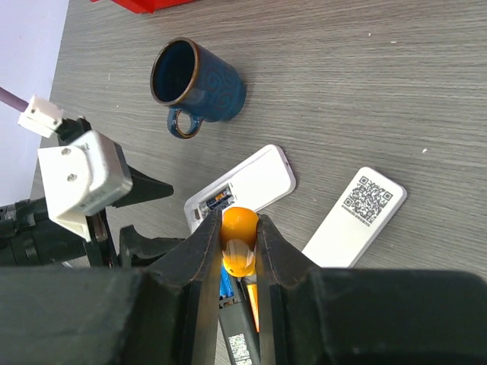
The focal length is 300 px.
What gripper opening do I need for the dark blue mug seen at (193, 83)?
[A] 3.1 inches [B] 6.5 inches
A

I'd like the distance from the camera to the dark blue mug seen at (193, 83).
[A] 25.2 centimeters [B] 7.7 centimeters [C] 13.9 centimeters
A

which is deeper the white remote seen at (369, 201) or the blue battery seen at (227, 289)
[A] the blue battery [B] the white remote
A

